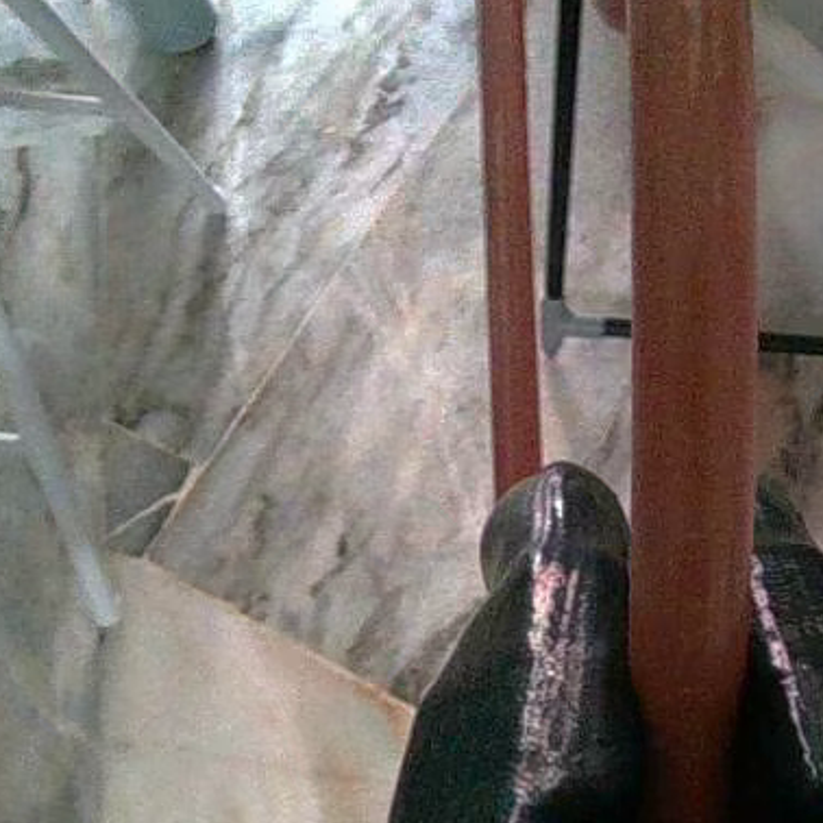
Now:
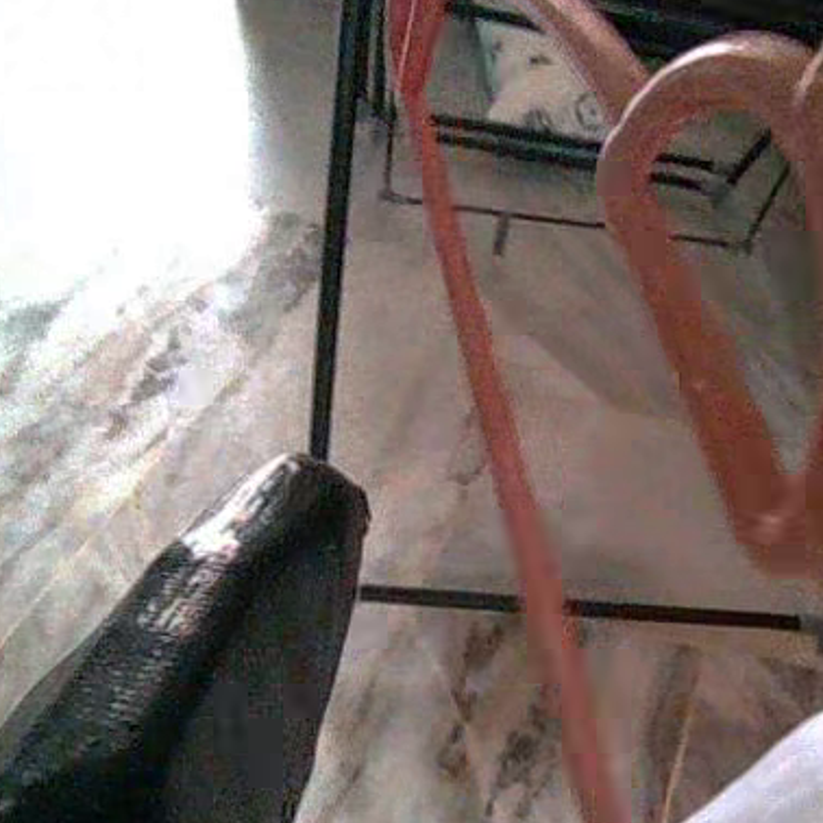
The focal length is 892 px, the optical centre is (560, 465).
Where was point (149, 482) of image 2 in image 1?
[389, 211]
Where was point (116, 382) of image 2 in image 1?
[350, 106]
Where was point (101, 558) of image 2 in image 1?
[351, 290]
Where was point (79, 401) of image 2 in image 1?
[317, 129]
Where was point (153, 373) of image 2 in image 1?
[385, 95]
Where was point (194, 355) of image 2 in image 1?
[424, 72]
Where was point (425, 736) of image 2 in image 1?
hidden
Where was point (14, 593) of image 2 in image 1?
[278, 324]
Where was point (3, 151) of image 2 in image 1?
out of view
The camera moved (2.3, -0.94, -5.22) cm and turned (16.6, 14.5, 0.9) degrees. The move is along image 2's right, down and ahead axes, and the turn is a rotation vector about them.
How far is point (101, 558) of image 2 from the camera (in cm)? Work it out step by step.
In image 1: (351, 290)
Lens distortion: small
With the camera's turn undone = (351, 290) rotated by (-16.6, -14.5, -0.9) degrees = (95, 554)
Disparity in x = 95 - 101 = -6 px, too small to triangulate
Depth ≈ 83.5 cm
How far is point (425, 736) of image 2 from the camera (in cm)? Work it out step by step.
In image 1: hidden, so can't triangulate
Depth ≈ 80.7 cm
